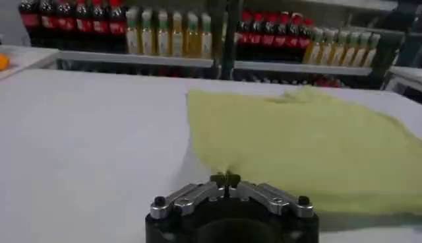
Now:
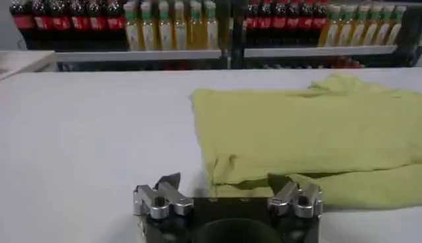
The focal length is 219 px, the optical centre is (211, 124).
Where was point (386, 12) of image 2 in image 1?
[363, 39]
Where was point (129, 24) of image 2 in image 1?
[129, 29]
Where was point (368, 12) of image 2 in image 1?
[348, 37]
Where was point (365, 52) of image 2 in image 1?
[344, 72]
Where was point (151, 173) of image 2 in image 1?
[142, 158]
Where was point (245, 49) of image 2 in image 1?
[235, 61]
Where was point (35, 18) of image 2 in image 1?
[42, 17]
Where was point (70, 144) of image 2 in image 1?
[78, 132]
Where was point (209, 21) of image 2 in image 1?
[204, 33]
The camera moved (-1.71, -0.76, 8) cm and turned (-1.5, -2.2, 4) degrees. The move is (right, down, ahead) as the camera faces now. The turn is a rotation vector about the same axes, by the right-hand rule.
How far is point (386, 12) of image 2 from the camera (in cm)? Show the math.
Same point in image 1: (363, 39)
Lens distortion: small
Corrected for the turn = (363, 39) rotated by (1.5, 2.2, -4) degrees = (371, 19)
Shift in x = 371 - 386 = -15 px
Pixels from centre = 371 - 211 = 160 px
Depth = (focal length * move right - pixels from centre * move ahead) / shift = (219 * (-1.71) - 160 * 8) / (-15) = (-374.49 - 1280) / (-15) = -1654.49 / (-15) = 110.3 cm
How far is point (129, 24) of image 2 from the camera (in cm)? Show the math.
Same point in image 1: (129, 29)
Lens distortion: small
Corrected for the turn = (129, 29) rotated by (1.5, 2.2, -4) degrees = (131, 29)
Shift in y = 29 - 24 = 5 px, too small to triangulate
Estimated depth ~ 93.9 cm
